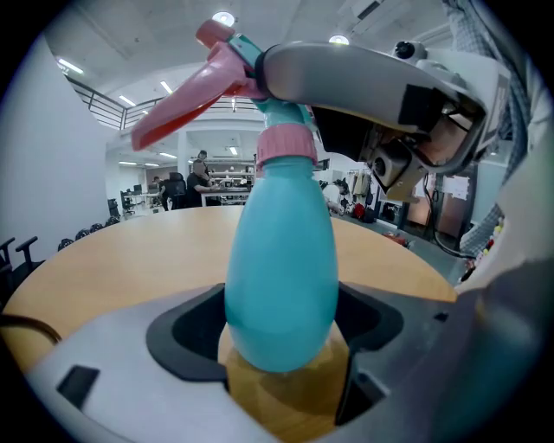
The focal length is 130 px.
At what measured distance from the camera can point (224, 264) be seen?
0.199 metres

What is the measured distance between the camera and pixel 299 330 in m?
0.054

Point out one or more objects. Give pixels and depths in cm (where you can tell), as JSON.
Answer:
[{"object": "teal spray bottle", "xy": [281, 269], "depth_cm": 5.6}, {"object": "pink collar", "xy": [286, 146]}]

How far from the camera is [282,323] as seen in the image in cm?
5.4

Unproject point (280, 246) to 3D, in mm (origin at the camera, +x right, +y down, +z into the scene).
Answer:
(1, 11, 58)

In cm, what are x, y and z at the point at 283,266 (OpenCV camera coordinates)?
(0.2, 2.0, 5.6)

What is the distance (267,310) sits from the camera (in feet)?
0.180

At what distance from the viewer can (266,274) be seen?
0.057 m

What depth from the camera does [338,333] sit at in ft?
0.309

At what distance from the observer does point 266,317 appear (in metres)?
0.055

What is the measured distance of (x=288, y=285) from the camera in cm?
5.6
